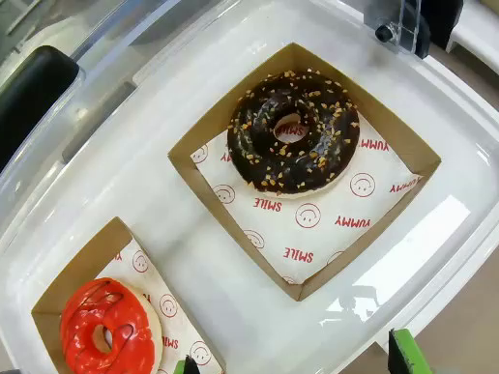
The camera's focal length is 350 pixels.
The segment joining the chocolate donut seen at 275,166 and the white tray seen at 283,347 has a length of 12.2 cm.
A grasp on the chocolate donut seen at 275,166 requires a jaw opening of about 9.0 cm.
